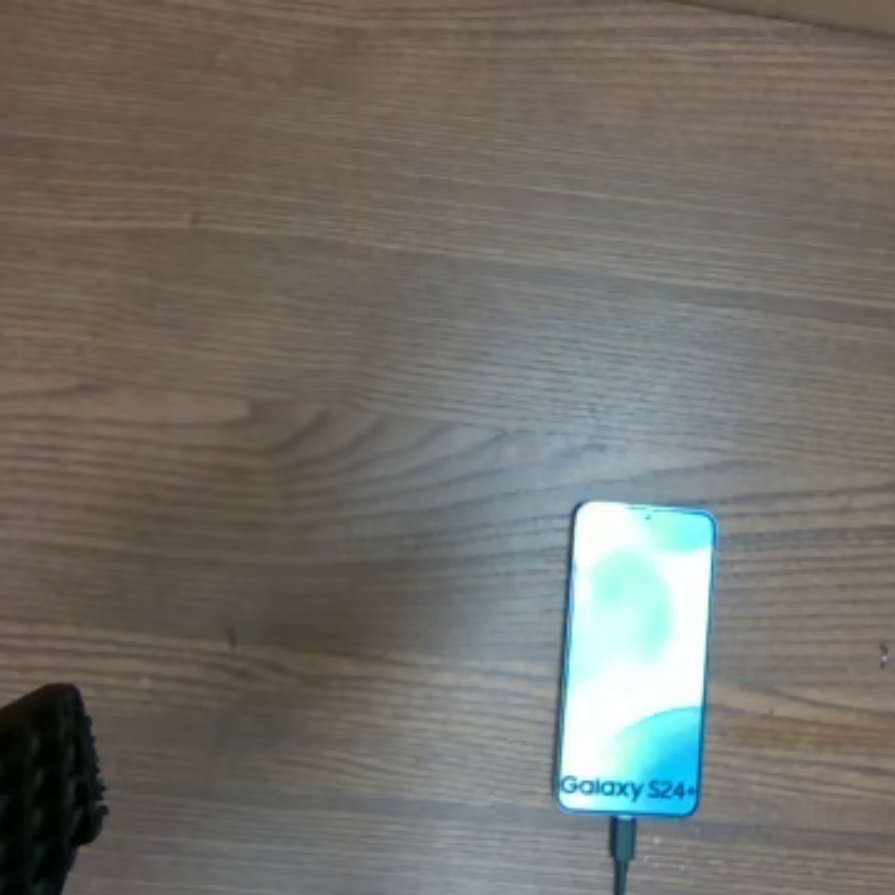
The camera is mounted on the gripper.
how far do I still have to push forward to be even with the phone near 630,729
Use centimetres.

Looks like 23.9 cm.

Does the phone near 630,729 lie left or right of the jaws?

From what I can see, right.

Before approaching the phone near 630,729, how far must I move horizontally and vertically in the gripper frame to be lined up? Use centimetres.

It's 6.8 cm to the right and 24.0 cm down.

